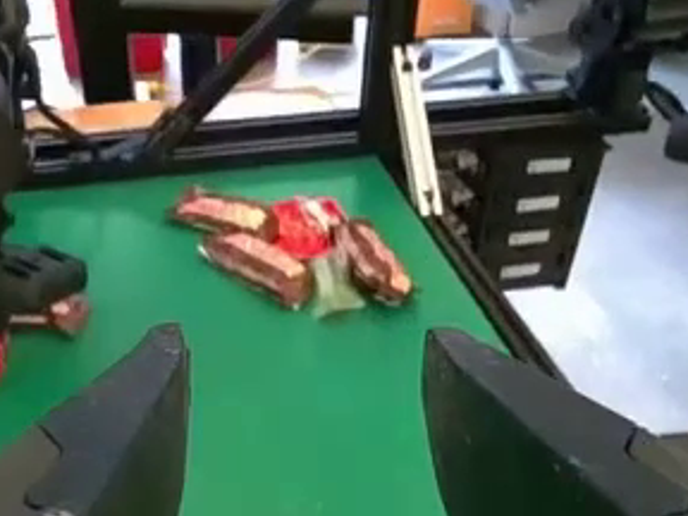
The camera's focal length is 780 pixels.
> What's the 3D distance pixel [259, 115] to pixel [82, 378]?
380 millimeters
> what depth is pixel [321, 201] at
660 millimeters
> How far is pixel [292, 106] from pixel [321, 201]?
187 millimeters
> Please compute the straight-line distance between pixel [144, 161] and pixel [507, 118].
360 millimeters
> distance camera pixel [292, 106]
807 millimeters
